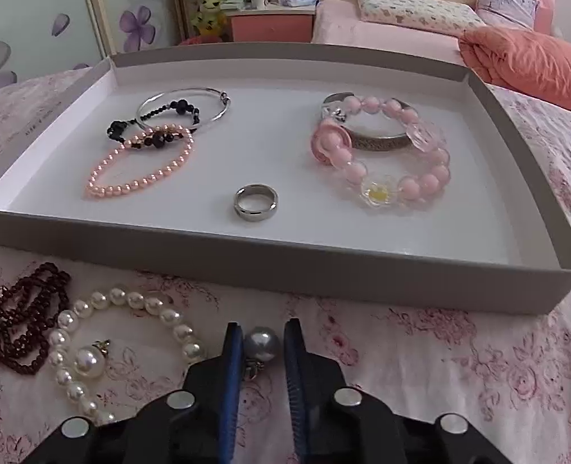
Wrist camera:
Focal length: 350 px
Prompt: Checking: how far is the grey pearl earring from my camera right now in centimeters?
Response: 11.9 centimetres

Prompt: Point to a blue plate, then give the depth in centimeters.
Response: no blue plate visible

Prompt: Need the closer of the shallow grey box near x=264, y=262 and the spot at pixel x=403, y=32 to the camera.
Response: the shallow grey box near x=264, y=262

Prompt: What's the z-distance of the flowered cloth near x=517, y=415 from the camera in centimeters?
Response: 10.0 centimetres

